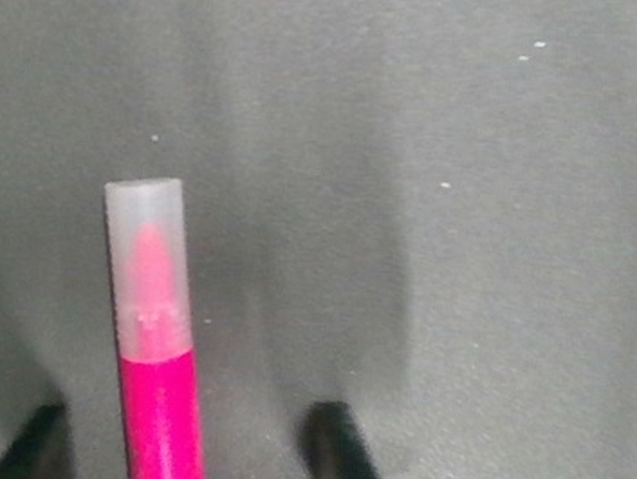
Where in the image can you see a pink marker?
(157, 432)
